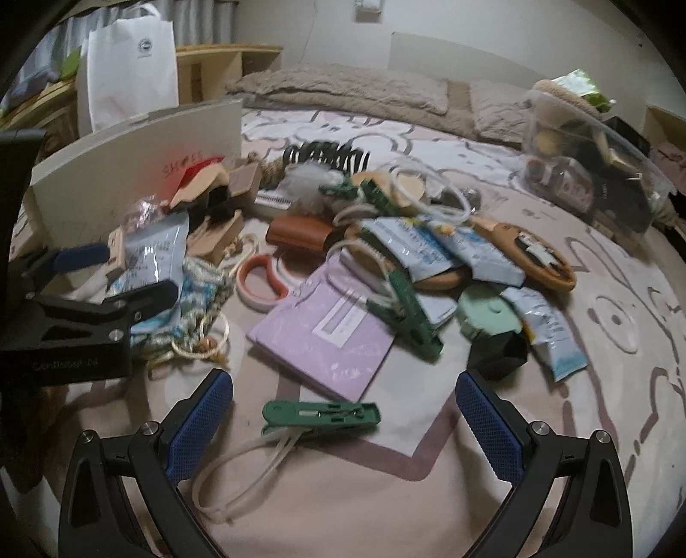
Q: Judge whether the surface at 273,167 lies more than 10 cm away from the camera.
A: yes
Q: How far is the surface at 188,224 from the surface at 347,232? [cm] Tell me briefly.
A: Around 12.4 cm, point to point.
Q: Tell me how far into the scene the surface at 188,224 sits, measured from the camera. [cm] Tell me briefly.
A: 17.2 cm, roughly.
